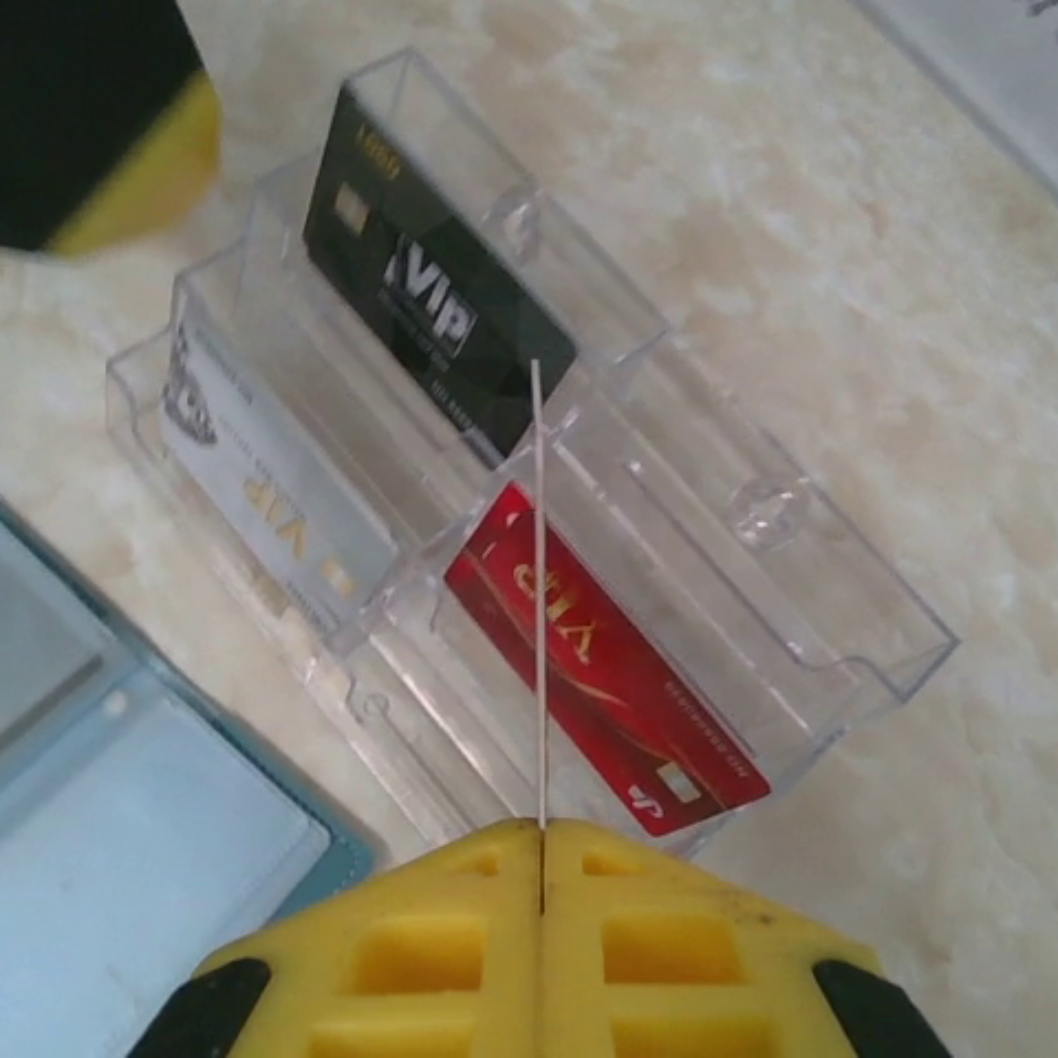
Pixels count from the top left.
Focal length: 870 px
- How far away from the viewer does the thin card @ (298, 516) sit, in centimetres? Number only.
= 23.3
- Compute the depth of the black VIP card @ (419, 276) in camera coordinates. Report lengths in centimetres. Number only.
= 22.0
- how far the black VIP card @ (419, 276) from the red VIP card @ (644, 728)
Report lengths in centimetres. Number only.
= 12.6
